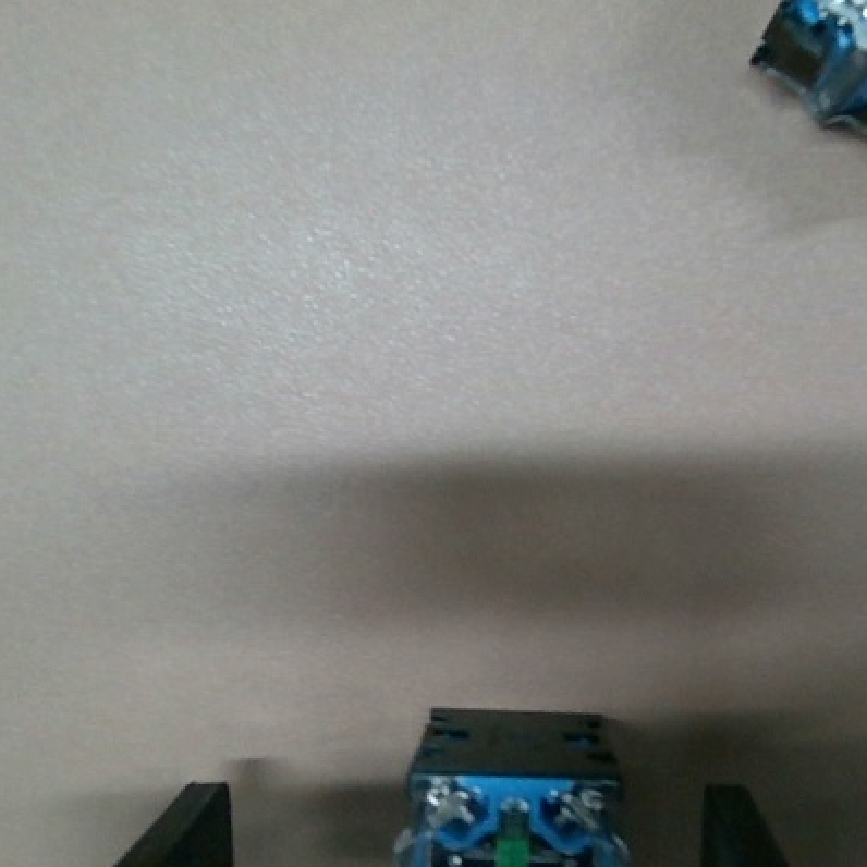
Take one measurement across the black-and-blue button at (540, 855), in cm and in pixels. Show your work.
True span ≈ 3.8 cm
Edges: (397, 855), (628, 855)
Apparent span = 628 − 397 = 231 px
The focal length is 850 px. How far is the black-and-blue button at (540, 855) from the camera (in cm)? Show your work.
Depth = focal length × true span / apparent span = 850 × 3.8 / 231 = 14.0 cm
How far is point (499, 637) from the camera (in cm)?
15.9
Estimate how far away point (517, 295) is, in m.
0.150
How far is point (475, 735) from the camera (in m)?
0.150
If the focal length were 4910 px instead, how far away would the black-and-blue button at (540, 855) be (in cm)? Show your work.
Depth = focal length × true span / apparent span = 4910 × 3.8 / 231 = 80.8 cm
